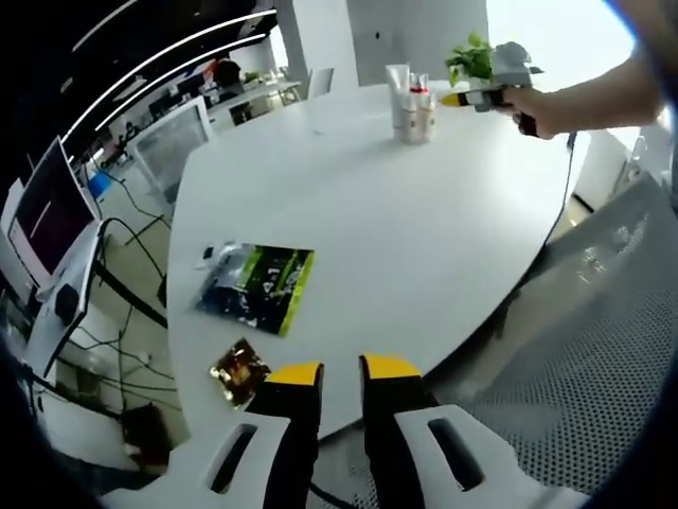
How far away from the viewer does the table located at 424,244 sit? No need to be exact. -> 27 cm
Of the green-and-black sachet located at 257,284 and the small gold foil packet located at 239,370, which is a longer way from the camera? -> the green-and-black sachet
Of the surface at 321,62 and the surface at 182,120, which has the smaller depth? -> the surface at 182,120
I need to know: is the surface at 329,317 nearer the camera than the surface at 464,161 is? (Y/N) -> Y
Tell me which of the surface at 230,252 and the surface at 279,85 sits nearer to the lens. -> the surface at 230,252
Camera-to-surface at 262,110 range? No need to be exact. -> 365 cm
